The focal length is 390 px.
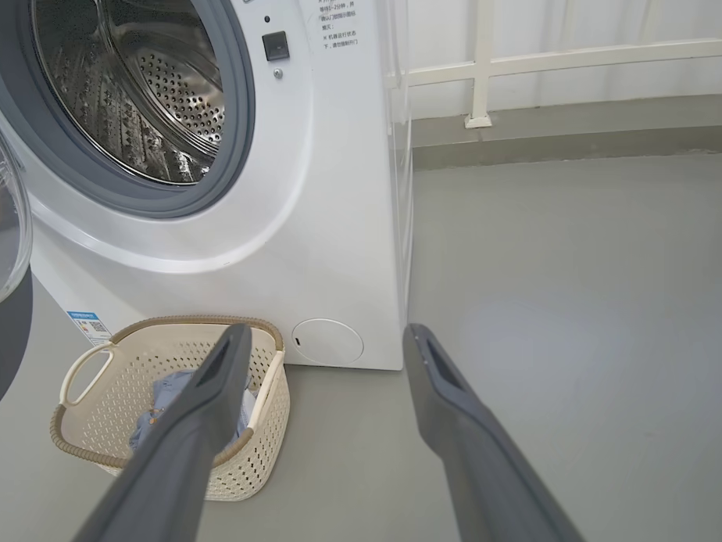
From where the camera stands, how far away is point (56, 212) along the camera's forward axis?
461 mm

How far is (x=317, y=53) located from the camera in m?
0.312

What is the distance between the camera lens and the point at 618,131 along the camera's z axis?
1010 mm

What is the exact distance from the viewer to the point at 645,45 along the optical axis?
92.3 cm

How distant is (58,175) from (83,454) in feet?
1.077

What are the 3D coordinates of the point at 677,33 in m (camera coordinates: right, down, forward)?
(0.714, -0.538, 0.917)

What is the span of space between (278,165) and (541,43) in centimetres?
89.3

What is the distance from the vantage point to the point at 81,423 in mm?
450

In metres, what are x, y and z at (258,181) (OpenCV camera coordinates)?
(-0.111, -0.097, 0.407)

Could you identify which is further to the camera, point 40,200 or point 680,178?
point 680,178

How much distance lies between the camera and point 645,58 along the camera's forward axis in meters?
0.932

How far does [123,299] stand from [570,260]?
770 mm

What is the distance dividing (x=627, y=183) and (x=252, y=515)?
3.336ft

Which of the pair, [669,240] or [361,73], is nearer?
[361,73]

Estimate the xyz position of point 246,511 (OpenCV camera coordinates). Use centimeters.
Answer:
(-13.7, 29.0, 44.5)

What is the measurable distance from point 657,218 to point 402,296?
64.1 centimetres

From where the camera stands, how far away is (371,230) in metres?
0.415

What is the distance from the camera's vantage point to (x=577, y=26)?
937 millimetres

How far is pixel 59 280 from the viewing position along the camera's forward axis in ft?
1.784

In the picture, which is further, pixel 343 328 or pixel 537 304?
pixel 537 304

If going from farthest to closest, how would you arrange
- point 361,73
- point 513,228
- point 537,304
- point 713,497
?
point 513,228
point 537,304
point 713,497
point 361,73

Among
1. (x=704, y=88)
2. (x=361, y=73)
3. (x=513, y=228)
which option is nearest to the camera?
(x=361, y=73)

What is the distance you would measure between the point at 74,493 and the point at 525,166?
1166 millimetres
